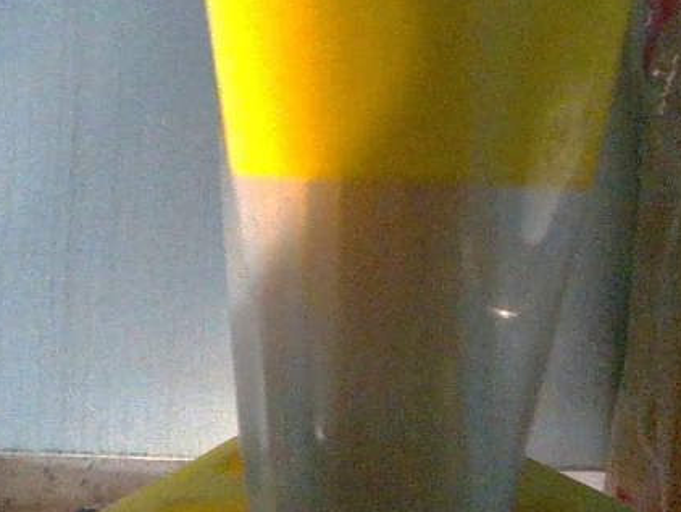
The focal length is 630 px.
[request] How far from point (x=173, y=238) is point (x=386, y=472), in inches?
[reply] It's about 3.0in.
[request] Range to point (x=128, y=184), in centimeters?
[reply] 12.1cm from the camera.
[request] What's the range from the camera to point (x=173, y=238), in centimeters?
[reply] It's 12.1cm away.
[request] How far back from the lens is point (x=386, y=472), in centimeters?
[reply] It's about 6.0cm away.
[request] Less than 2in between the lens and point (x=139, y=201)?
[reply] no
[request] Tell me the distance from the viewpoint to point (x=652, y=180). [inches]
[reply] I'd estimate 4.1in.
